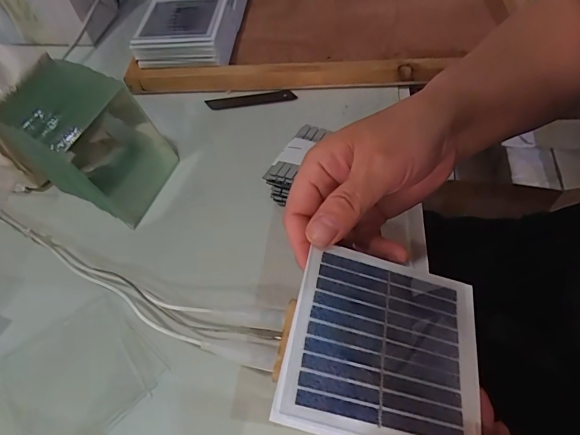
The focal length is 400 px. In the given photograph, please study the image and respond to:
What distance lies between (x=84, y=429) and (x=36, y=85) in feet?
0.952

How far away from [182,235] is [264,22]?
346 millimetres

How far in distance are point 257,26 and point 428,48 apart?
0.745ft

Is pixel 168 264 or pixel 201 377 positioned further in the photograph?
pixel 168 264

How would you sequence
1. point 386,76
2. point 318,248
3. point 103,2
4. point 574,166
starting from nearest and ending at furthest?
point 318,248 → point 386,76 → point 103,2 → point 574,166

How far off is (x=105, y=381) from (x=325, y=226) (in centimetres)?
20.1

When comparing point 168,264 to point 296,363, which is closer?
point 296,363

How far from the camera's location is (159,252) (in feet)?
1.160

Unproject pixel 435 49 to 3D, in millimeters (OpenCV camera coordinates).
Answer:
(169, -196, 472)

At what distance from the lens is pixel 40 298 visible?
0.330 metres

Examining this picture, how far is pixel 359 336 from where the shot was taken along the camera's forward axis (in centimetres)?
20.0

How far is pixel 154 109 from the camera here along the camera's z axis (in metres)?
0.471

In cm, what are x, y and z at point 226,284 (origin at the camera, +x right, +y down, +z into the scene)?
(-5.2, 5.5, 33.3)

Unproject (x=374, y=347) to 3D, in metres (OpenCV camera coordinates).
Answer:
(0.041, 0.064, 0.198)

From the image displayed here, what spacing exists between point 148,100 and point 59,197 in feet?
0.502

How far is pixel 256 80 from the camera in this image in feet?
1.504

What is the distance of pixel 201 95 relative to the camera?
1.550ft

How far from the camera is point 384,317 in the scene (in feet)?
0.684

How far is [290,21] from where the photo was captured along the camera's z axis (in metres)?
0.558

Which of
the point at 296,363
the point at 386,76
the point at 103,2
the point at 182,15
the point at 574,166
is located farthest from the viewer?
the point at 574,166

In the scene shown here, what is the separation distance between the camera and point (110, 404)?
0.282 metres

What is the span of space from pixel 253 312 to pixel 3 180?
307mm

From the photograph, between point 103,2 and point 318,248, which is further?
point 103,2
